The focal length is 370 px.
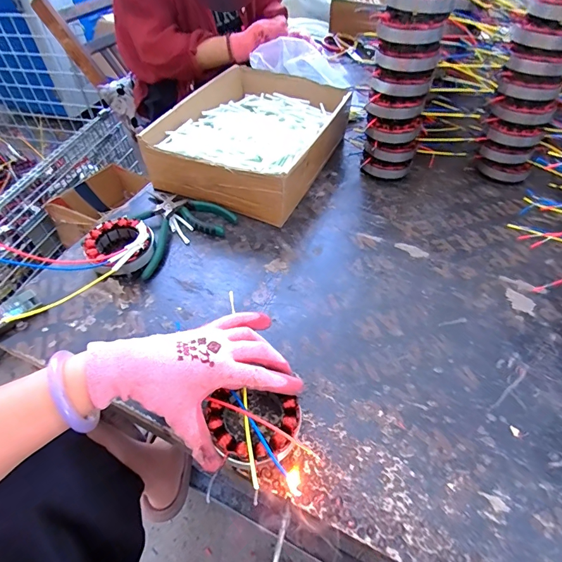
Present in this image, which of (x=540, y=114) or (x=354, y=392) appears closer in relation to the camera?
(x=354, y=392)

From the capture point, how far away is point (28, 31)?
1.10 m

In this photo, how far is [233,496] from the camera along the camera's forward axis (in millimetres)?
681

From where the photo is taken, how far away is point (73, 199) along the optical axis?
107.4 cm

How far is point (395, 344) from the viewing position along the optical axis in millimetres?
428

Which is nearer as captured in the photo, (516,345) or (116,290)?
(516,345)

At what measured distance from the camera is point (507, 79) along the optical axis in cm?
55.7

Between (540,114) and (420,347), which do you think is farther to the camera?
(540,114)

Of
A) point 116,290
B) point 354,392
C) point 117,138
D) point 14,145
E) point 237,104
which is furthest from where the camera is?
point 14,145

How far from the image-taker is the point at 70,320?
44.3 cm

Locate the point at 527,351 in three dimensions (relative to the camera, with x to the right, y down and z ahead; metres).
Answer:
(0.278, 0.080, 0.422)

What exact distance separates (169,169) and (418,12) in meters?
0.39

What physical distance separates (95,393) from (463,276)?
448 millimetres

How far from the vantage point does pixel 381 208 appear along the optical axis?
1.942ft

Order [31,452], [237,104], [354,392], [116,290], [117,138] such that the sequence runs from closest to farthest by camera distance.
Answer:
[31,452] → [354,392] → [116,290] → [237,104] → [117,138]

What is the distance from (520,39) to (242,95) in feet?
1.51

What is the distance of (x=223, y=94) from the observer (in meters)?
0.69

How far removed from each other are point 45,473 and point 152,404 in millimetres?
126

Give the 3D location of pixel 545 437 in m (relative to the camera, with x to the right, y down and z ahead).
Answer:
(0.253, 0.149, 0.358)

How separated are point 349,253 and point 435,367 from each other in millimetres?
192

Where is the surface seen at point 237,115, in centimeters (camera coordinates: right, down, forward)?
(-8.0, -30.2, 68.3)

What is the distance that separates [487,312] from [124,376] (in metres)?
0.41

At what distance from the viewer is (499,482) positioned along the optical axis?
0.33 metres
